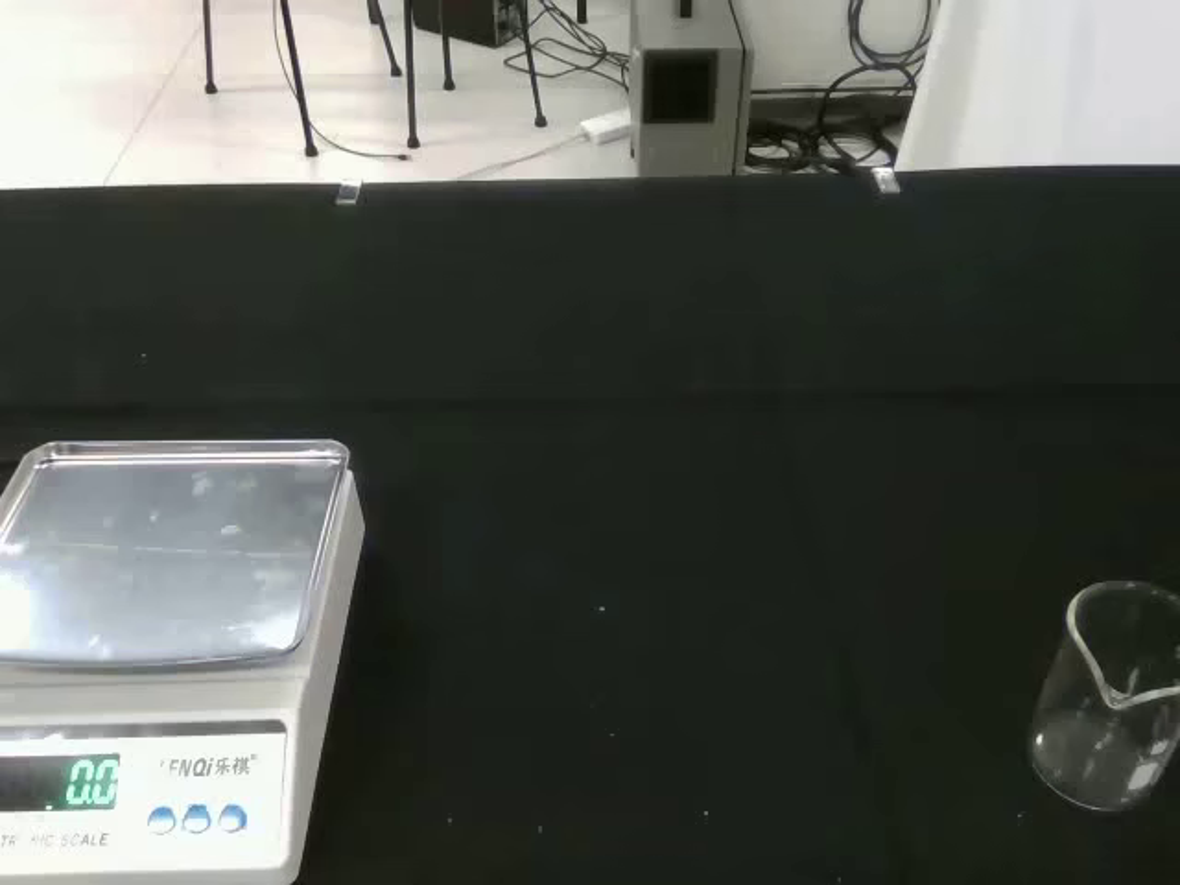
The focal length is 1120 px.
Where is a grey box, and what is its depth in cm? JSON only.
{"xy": [686, 83], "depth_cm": 215.6}
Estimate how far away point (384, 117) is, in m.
2.680
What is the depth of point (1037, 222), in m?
1.004
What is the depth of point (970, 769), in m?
0.579
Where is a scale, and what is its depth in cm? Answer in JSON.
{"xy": [172, 646], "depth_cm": 53.9}
